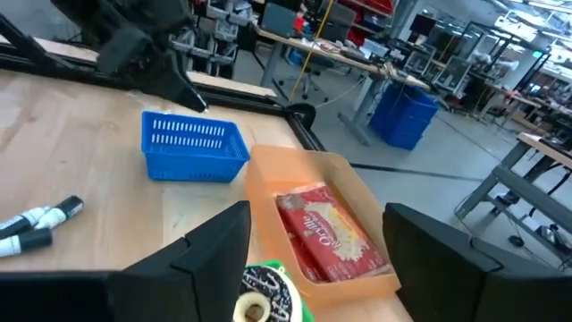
which is deeper the spot at pixel <328, 227> or the spot at pixel <298, 86>
=> the spot at pixel <298, 86>
Where along the depth axis is the spot at pixel <47, 203>, counting from the camera?
=> 0.33m
Give the 3D distance separating the spot at pixel <379, 167> and the spot at pixel <47, 203>.
=> 2.61m
Estimate how far from the lens the spot at pixel <545, 78> is.
=> 4.52m
If I'm looking through this camera, how far away is the spot at pixel <379, 167>?
=> 2.68m
Is the spot at pixel <141, 16> less than 0.14m out from the lens? Answer yes or no.
=> no
